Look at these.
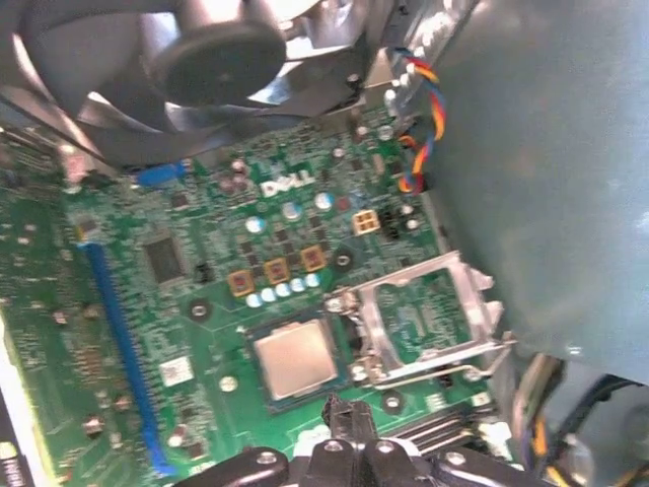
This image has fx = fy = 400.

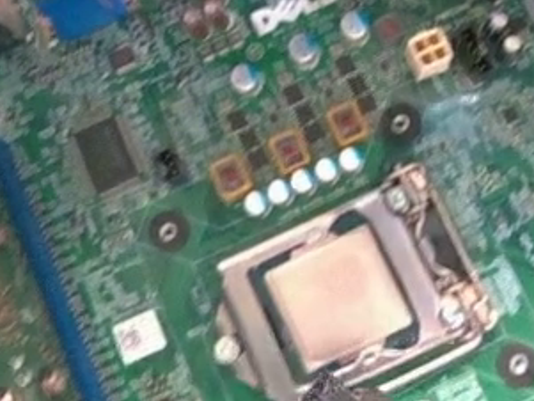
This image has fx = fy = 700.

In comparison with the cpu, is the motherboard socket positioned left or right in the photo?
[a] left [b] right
b
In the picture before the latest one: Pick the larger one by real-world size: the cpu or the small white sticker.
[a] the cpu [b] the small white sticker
a
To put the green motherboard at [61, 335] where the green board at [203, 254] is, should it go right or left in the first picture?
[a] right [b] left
a
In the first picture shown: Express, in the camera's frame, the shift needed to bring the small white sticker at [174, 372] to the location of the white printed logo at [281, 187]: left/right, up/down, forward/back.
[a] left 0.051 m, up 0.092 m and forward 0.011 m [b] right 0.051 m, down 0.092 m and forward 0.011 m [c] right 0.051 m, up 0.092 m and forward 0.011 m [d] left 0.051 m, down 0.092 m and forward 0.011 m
c
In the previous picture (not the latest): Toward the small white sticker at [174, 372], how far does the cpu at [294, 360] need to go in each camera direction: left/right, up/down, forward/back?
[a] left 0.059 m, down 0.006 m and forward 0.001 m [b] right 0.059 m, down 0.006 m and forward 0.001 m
a
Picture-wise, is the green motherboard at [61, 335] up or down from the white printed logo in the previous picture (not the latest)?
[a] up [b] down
b
